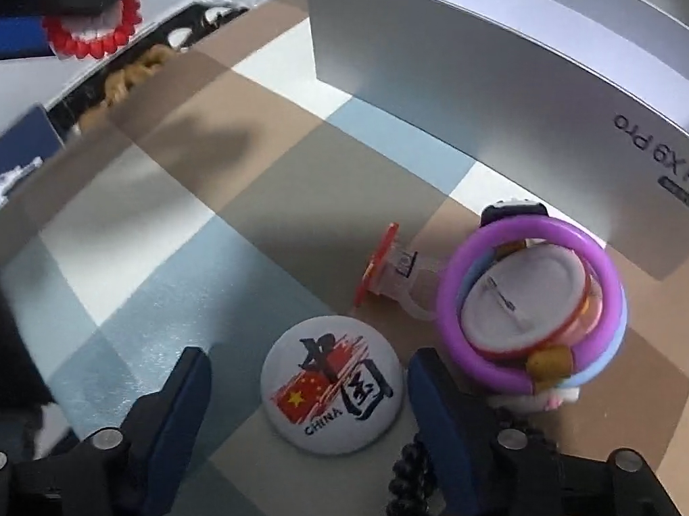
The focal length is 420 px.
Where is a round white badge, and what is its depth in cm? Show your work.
Position in the image: (332, 384)
Endpoints: (282, 434), (381, 335)
Apparent span = sqrt((381 - 282)^2 + (434 - 335)^2) = 140 px
Real span: about 4.2 cm
Depth = focal length * real span / apparent span = 420 * 4.2 / 140 = 12.6 cm
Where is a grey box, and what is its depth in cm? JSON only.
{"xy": [470, 33], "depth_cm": 11.3}
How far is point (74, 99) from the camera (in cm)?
80.1
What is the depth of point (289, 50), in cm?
19.8
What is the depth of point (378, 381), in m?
0.116
